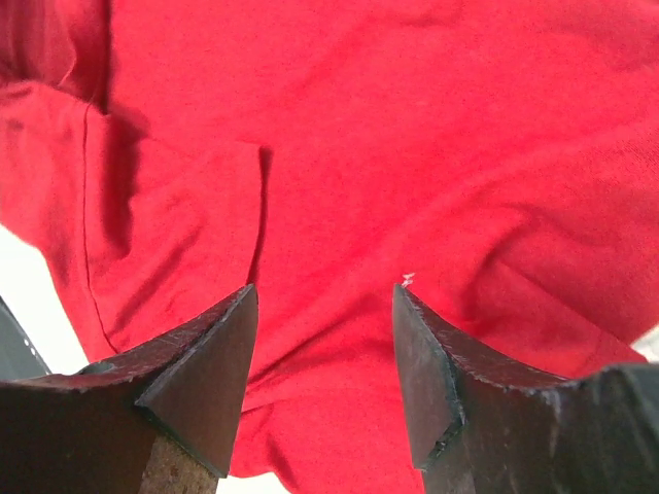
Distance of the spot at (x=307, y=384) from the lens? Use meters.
approximately 0.283 meters
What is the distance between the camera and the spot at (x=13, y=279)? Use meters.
approximately 0.380 meters
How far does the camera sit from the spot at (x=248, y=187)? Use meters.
approximately 0.274 meters
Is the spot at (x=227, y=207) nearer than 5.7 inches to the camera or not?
no
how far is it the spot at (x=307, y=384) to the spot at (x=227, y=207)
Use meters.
approximately 0.136 meters
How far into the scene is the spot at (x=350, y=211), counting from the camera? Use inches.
approximately 9.9 inches
